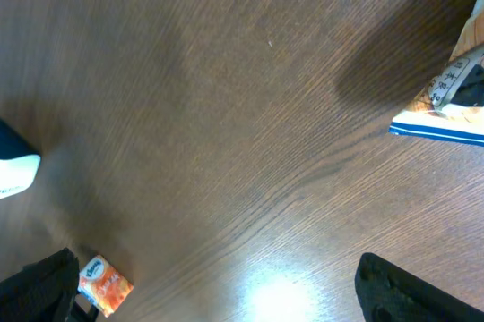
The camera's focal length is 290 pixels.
Prompt: Quick one: gripper-relative move to the small orange box seen at (106, 287), all three components in centimetres? No need to be exact. Answer in JSON. Positive means right and up and forward.
Response: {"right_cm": -17, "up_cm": -28, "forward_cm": 24}

